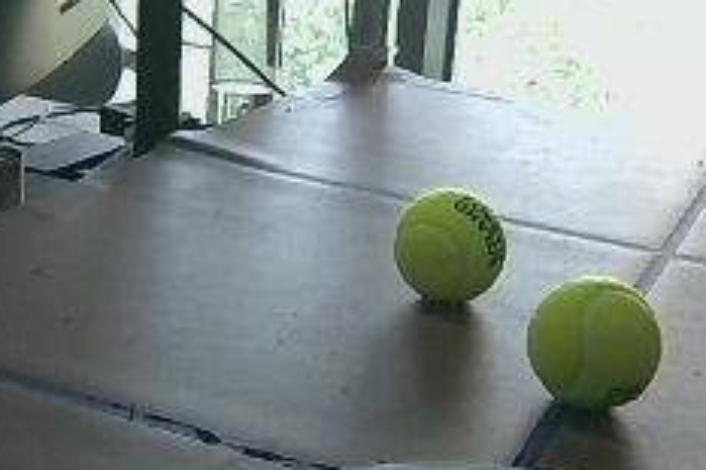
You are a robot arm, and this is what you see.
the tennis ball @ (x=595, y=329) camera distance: 69.5 centimeters
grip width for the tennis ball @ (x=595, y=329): 6.4 centimeters
